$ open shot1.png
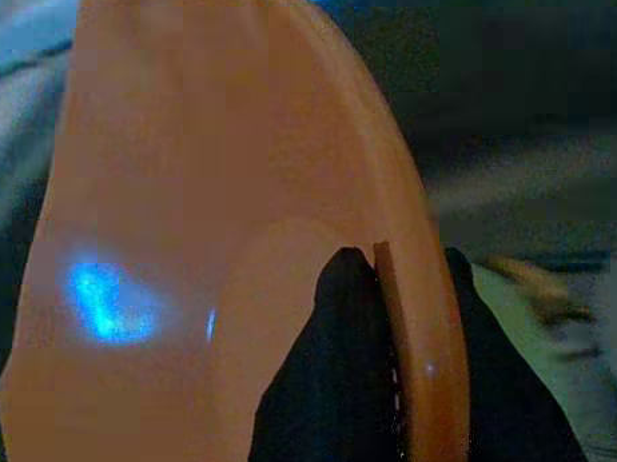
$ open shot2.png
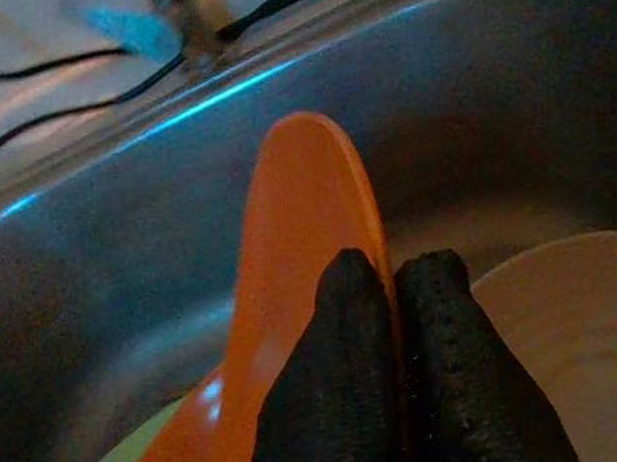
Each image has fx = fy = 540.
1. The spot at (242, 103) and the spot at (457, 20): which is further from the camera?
The spot at (242, 103).
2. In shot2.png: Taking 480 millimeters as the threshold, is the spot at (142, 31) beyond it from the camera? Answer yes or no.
No.
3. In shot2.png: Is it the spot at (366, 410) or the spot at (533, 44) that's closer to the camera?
The spot at (366, 410).
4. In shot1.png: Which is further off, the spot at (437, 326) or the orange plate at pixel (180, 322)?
The orange plate at pixel (180, 322).
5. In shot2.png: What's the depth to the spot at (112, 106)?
409 millimeters.
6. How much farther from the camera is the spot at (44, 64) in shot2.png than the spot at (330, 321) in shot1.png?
353 millimeters.
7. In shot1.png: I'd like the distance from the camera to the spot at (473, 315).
69 millimeters.
